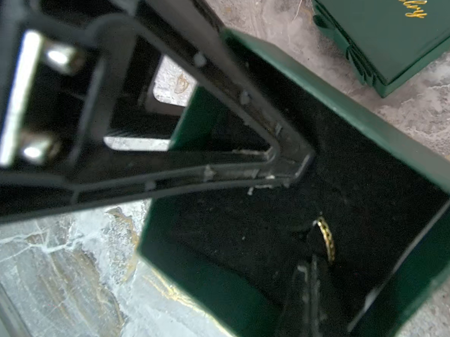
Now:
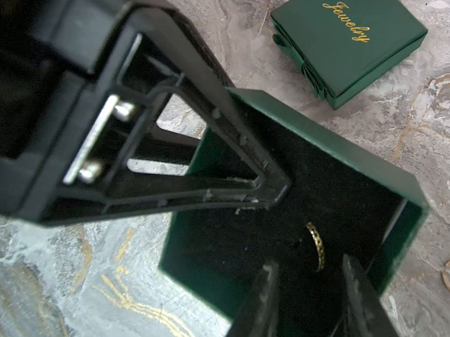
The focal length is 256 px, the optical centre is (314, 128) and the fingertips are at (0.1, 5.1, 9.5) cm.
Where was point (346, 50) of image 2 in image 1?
[399, 29]
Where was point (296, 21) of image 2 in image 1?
out of view
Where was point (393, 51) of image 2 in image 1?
out of view
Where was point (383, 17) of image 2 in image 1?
out of view
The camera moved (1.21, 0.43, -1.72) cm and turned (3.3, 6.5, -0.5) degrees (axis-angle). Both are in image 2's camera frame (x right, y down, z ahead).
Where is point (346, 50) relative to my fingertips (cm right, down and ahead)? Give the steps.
Same point in image 1: (399, 29)
Lens distortion: small
With the camera's turn undone = (399, 29) rotated by (-3.3, -6.5, 0.5) degrees = (367, 49)
Parallax in x = 367 - 346 = 21 px
Pixels from centre = 367 - 314 = 53 px
Depth = (focal length × move right - pixels from centre × move ahead) / parallax = (256 × 1.21 - 53 × (-1.72)) / 21 = (309.76 - (-91.16)) / 21 = 400.92 / 21 = 19.1 cm
Right of the camera ≈ 2.4 cm
Down from the camera ≈ -5.4 cm
From the fingertips = (right, down, depth) - fingertips = (2.4, -5.4, 19.1) - (0.1, 5.1, 9.5) = (2.3, -10.5, 9.6) cm
Would the fingertips close on that exact spot? no
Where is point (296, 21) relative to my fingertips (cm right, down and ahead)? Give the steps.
Same point in image 1: out of view, so can't triangulate
Estimated depth ≈ 19.5 cm
Right of the camera ≈ -1.3 cm
Down from the camera ≈ -7.6 cm
From the fingertips = (right, down, depth) - fingertips = (-1.3, -7.6, 19.5) - (0.1, 5.1, 9.5) = (-1.4, -12.7, 10.0) cm
Would the fingertips close on that exact spot? no
